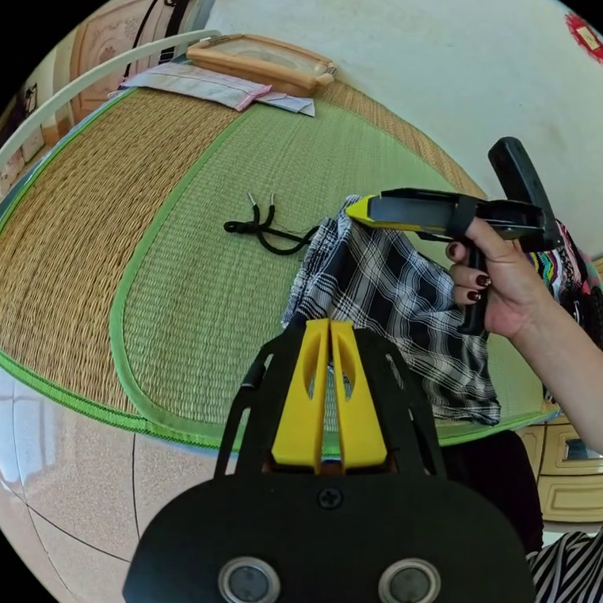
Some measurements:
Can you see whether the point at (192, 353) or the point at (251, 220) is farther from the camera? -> the point at (251, 220)
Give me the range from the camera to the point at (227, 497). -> ~0.042 metres
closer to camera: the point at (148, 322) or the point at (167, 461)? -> the point at (148, 322)
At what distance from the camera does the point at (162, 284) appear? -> ~0.220 metres
